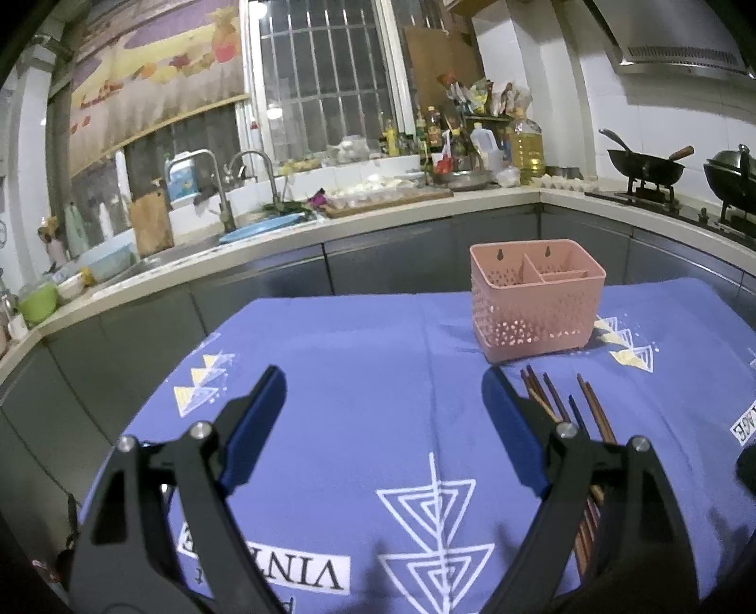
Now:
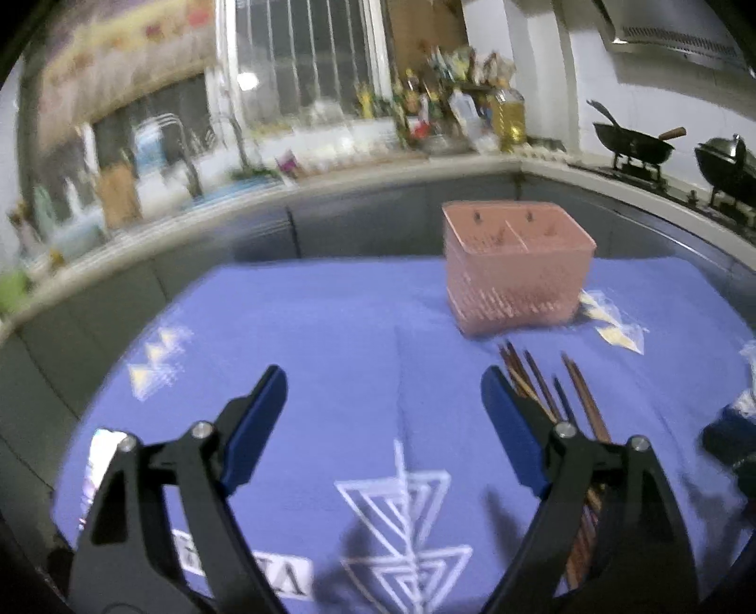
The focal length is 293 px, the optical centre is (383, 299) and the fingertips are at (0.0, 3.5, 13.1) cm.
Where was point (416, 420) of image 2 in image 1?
[446, 436]
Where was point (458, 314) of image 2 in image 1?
[482, 342]
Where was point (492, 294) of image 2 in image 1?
[513, 323]
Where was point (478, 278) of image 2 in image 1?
[500, 309]
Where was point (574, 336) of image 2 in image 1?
[589, 358]
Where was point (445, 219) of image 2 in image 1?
[471, 257]
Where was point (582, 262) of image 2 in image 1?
[596, 290]
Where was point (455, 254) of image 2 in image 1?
[479, 288]
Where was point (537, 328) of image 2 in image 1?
[556, 353]
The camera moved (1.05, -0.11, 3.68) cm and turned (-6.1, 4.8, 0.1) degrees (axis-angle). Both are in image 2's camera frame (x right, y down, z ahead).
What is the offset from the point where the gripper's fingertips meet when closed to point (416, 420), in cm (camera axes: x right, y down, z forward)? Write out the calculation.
Match in image 1: (446, 436)
Lens distortion: too large to triangulate
Depth by eye: about 23.0 cm
Right of the camera: about 2.7 cm
Down from the camera: about 10.2 cm
From the fingertips = (right, down, depth) - fingertips = (2.7, 10.2, 23.0) - (0.0, 3.5, 13.1) = (2.7, 6.7, 9.9) cm
Is that point where the fingertips would close? no
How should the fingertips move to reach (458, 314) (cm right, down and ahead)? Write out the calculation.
Match in image 1: (482, 342)
Lens distortion: small
Without the rotation = (482, 342) rotated by (6.1, -4.8, -0.1) degrees = (455, 310)
Parallax in y = 310 - 314 = -4 px, too small to triangulate
Depth by eye: about 31.5 cm
Right of the camera: about 8.2 cm
Down from the camera: about 1.7 cm
From the fingertips = (right, down, depth) - fingertips = (8.2, 1.7, 31.5) - (0.0, 3.5, 13.1) = (8.2, -1.8, 18.4) cm
Is that point where the fingertips would close? no
